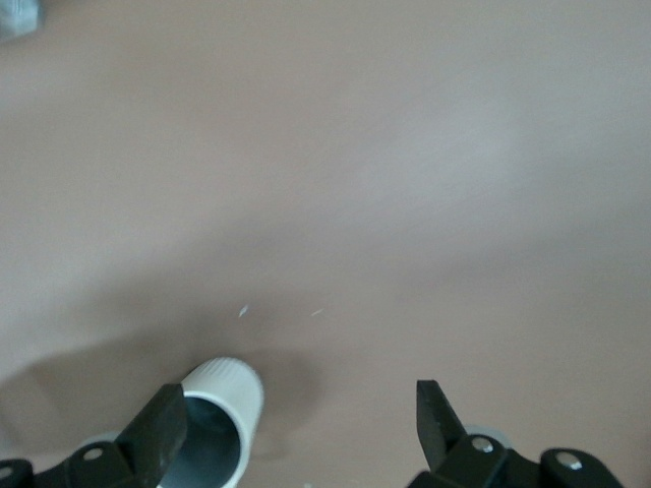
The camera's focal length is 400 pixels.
Prompt: Could you estimate how far the spot at pixel x=405, y=236 is from the camera?
1) 13.1 cm
2) 7.7 cm
3) 22.3 cm
4) 37.8 cm
Response: 4

Prompt: I'd like the distance from the camera to the spot at pixel x=390, y=210.
1) 37.7 cm
2) 71.6 cm
3) 10.5 cm
4) 19.9 cm
Response: 1

Prompt: From this vantage point, how far off is the spot at pixel x=348, y=263?
1) 37.9 cm
2) 19.0 cm
3) 9.5 cm
Response: 1

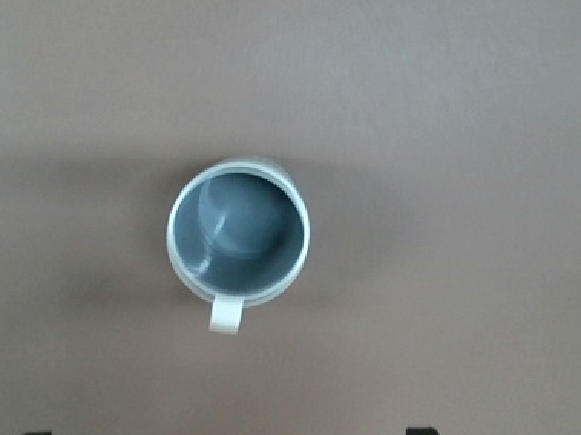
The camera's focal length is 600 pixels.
Prompt: Could you estimate how far the spot at pixel x=328, y=343 is from the camera?
1) 44.8 cm
2) 75.2 cm
Response: 1

Prompt: I'd like the distance from the camera to the spot at pixel x=295, y=403.
1) 75.9 cm
2) 125.9 cm
3) 45.7 cm
4) 27.6 cm
Response: 3

Prompt: From this vantage point, how far off is the spot at pixel x=273, y=69?
1) 77.1 cm
2) 41.0 cm
Response: 2

